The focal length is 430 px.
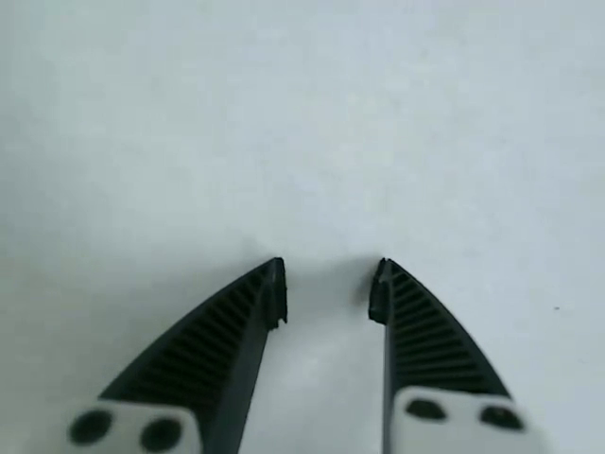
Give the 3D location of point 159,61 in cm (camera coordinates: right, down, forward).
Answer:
(-4.3, -4.6, 11.9)

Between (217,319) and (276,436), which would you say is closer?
(217,319)

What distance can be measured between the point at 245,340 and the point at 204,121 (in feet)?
0.213

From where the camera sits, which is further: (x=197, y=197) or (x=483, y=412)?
(x=197, y=197)

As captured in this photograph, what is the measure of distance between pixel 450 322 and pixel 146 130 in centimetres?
9.8

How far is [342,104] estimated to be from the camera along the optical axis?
129mm

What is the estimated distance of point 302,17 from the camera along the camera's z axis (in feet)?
0.400

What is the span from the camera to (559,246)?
15.1cm

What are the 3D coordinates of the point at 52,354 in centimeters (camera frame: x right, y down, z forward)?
(-8.5, 4.1, 13.9)

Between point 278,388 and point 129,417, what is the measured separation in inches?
3.26

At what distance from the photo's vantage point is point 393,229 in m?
0.142

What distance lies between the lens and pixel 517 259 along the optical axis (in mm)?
150

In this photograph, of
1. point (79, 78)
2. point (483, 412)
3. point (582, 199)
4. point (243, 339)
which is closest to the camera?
point (483, 412)

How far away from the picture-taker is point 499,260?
0.150 m

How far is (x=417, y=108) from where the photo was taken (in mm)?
133

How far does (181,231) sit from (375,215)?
0.062 metres

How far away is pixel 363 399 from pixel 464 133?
0.099 metres

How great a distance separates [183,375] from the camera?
0.288 feet

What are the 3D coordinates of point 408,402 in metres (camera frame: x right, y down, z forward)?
(0.018, 0.032, 0.078)

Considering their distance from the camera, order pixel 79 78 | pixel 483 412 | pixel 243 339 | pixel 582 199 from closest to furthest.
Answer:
pixel 483 412 < pixel 243 339 < pixel 79 78 < pixel 582 199

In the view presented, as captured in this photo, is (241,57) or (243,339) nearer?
(243,339)

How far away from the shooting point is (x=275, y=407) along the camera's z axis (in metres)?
0.153

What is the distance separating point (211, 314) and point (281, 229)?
0.042 m
